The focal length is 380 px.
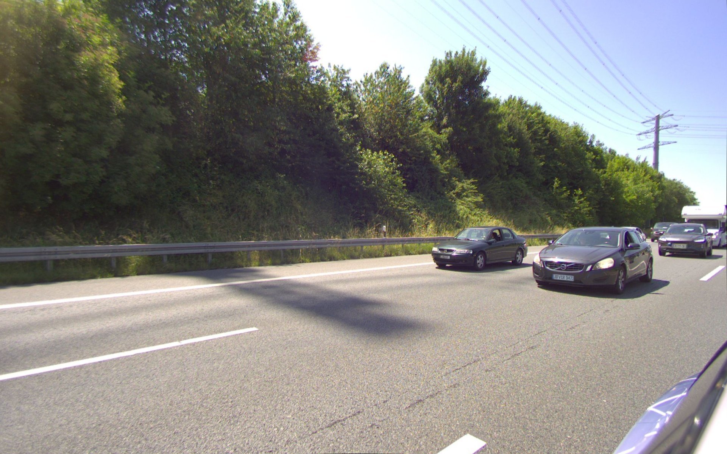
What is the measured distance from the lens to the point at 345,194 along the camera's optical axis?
78.7 feet

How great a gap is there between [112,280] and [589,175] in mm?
54953

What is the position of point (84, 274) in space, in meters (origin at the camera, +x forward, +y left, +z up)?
(9.63, 7.02, -1.29)

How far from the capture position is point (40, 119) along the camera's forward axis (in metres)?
11.8

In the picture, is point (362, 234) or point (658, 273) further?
point (362, 234)

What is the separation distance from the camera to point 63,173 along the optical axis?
39.6ft

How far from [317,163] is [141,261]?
14.3m

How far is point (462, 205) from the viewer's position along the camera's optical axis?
1150 inches

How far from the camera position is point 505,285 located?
892 cm

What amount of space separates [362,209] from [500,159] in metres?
26.0

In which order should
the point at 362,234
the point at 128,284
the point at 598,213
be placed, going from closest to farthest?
the point at 128,284
the point at 362,234
the point at 598,213

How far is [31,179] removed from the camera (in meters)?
11.8

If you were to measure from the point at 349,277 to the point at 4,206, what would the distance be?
1098 centimetres

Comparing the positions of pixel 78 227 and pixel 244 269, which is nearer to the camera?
pixel 244 269

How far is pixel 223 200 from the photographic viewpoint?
17.8 metres

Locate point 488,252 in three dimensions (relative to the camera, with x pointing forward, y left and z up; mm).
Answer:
(12395, -4276, -959)

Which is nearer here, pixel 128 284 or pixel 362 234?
pixel 128 284

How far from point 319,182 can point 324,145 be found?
3.07 meters

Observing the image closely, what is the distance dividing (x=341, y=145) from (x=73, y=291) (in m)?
17.3

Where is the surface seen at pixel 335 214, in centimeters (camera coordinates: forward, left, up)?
(2123, 133, 43)

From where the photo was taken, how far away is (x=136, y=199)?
46.6 feet

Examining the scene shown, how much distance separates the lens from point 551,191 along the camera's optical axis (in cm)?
4697

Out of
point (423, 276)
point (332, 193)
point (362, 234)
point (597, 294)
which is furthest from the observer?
point (332, 193)
